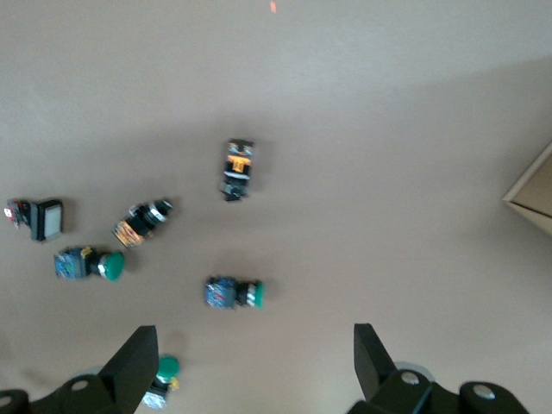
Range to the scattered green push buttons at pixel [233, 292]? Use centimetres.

About 45.3 cm.

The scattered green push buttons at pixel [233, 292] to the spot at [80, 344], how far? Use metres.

Looks like 0.263 m.

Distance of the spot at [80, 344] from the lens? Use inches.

The spot at [80, 344] sits about 19.9 in away.

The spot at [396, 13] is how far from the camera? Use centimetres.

About 37.8 cm.

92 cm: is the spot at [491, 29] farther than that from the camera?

Nope

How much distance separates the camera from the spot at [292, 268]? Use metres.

About 0.473 m.

